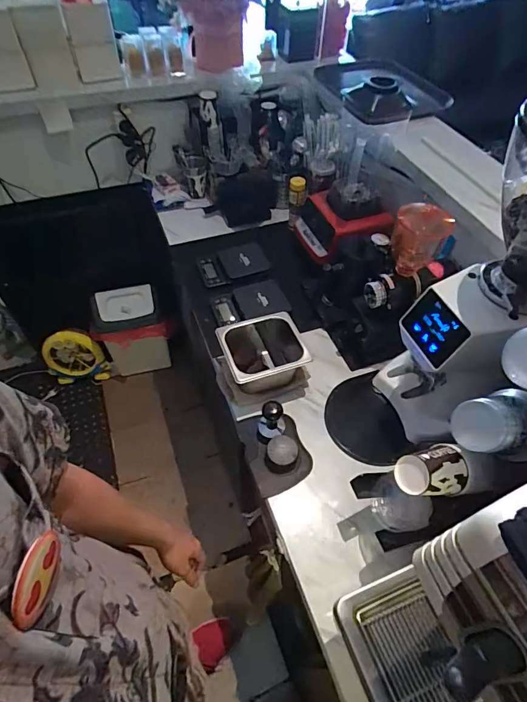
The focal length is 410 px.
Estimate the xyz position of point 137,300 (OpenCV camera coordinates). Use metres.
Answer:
(-0.485, -0.195, 1.584)

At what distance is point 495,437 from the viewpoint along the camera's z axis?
457mm

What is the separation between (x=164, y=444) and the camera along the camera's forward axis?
5.452 ft

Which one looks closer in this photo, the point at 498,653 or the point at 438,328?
the point at 498,653

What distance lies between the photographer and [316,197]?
1.121m

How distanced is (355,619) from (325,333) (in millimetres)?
647

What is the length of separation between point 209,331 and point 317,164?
59.0 cm

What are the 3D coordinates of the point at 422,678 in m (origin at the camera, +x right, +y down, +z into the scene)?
(0.195, 0.402, 0.505)

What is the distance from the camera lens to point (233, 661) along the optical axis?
3.972 feet

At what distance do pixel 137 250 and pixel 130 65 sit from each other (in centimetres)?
55.1

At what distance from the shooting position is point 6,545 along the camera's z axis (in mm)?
265

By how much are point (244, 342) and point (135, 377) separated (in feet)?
3.167

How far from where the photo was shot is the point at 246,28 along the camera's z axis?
130.5 cm

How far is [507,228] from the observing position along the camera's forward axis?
23.75 inches

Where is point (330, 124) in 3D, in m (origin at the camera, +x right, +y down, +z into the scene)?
(0.192, -0.650, 1.181)

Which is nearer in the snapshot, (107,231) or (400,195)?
(400,195)

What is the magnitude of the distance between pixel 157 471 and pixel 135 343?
0.514 metres

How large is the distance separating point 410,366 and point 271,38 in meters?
1.144

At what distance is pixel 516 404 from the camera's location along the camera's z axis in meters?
0.508

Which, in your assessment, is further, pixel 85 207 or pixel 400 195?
pixel 85 207

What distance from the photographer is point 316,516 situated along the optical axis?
776 millimetres

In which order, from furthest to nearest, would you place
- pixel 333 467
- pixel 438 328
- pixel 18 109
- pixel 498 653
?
pixel 18 109
pixel 333 467
pixel 438 328
pixel 498 653

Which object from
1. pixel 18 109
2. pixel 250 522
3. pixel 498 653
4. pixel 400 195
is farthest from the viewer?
pixel 250 522
